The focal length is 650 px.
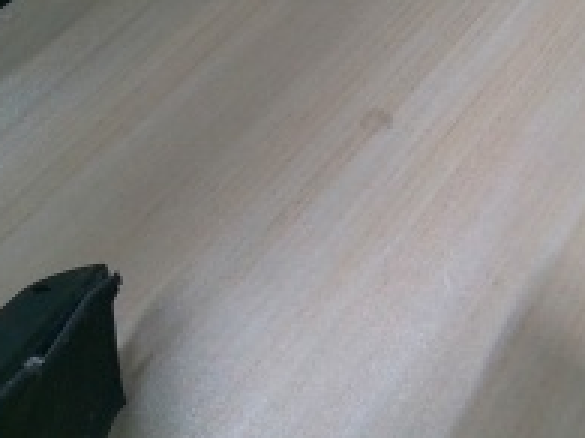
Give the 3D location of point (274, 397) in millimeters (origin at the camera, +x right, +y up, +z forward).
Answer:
(-3, -28, 102)

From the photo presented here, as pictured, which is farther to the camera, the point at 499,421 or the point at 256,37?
the point at 256,37

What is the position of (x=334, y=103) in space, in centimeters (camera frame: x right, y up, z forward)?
(0.9, 2.3, 13.4)

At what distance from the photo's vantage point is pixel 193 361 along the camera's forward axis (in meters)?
0.105

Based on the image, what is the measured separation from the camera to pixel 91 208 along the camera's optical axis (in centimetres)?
12.1

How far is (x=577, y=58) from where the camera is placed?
0.141m

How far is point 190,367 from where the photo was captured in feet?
0.342

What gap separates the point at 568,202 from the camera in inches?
4.76

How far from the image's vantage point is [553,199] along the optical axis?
12.2 centimetres

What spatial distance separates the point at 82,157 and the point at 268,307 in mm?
48

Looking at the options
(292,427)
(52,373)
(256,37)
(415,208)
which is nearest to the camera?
(52,373)

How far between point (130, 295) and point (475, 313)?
59 millimetres

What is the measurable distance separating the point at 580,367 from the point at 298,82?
77 millimetres

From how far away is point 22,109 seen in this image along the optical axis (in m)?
0.133

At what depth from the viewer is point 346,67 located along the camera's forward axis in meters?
0.139

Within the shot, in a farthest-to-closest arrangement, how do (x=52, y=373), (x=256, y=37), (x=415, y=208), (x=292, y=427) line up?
(x=256, y=37)
(x=415, y=208)
(x=292, y=427)
(x=52, y=373)

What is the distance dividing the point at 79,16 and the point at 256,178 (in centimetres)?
6.0

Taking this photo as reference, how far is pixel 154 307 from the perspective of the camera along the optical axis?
0.110 meters

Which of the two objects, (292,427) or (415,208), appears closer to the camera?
(292,427)

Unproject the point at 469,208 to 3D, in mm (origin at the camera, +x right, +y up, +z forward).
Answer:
(33, 2, 120)

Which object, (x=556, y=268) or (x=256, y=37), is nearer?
(x=556, y=268)

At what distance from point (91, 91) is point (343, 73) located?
0.052 meters

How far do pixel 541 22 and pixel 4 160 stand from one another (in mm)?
117
